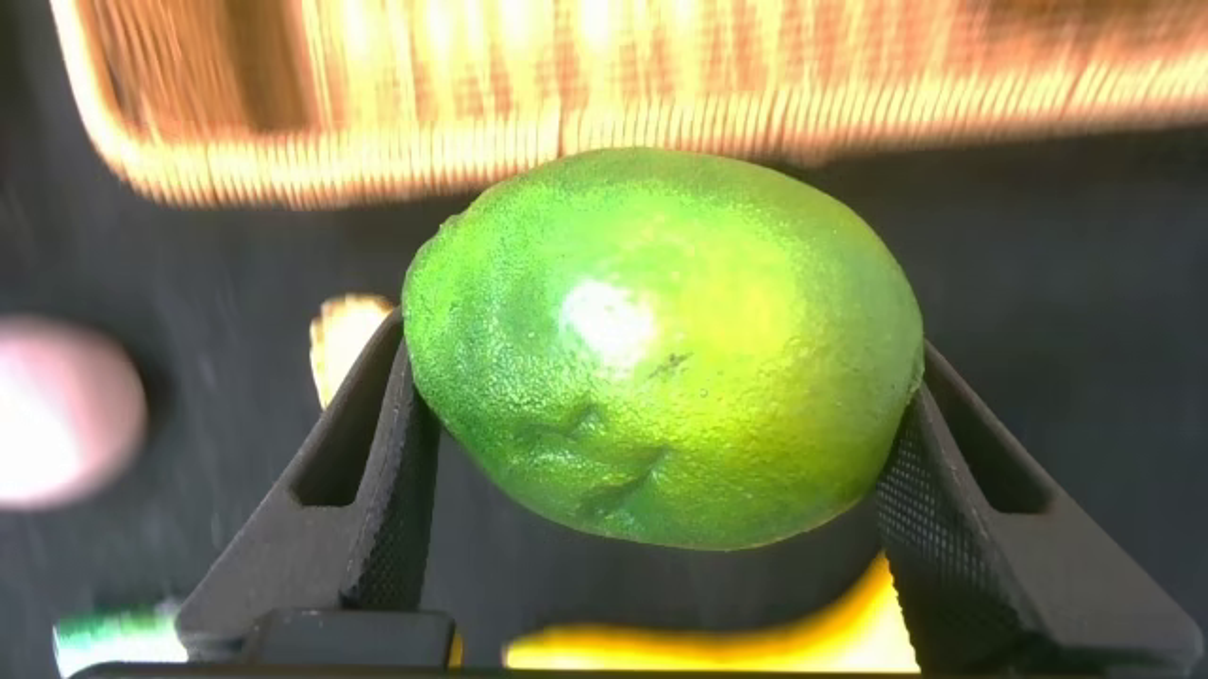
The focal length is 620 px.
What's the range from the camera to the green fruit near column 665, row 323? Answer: The camera is 8 centimeters from the green fruit near column 665, row 323.
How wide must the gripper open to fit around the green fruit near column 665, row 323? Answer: 8 centimeters wide.
